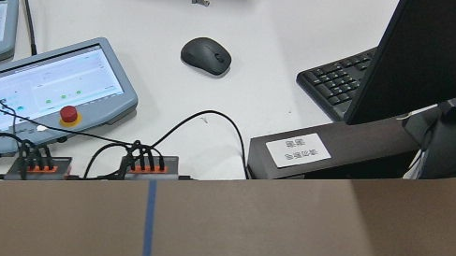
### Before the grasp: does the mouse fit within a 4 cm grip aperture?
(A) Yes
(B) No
(B)

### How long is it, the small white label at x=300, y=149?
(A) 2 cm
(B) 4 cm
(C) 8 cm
(C)

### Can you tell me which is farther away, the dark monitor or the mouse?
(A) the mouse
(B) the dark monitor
(A)

